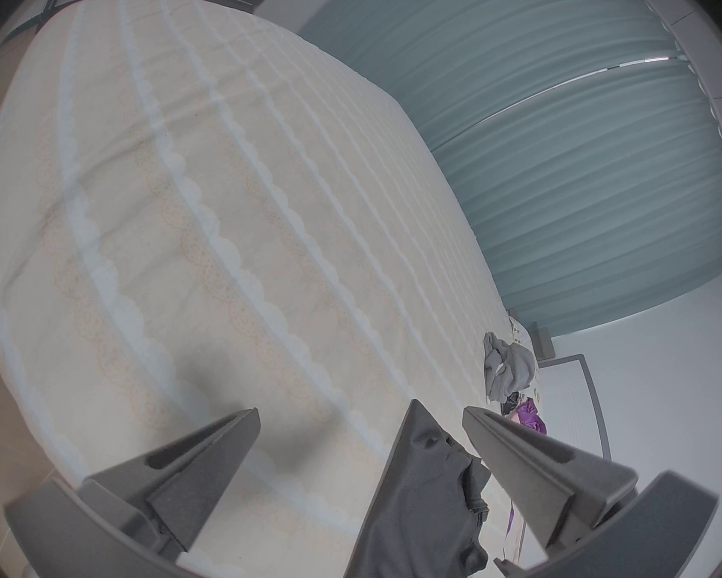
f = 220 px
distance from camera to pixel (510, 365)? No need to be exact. About 50 centimeters.
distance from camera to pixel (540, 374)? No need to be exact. About 120 centimeters.
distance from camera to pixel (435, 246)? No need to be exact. About 48 centimeters.
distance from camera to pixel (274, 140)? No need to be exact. About 21 centimeters.
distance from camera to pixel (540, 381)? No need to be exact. About 115 centimeters.
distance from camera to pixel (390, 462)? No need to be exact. About 18 centimeters.
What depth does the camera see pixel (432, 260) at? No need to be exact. About 43 centimeters.
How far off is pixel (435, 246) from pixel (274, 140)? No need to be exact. About 38 centimeters.
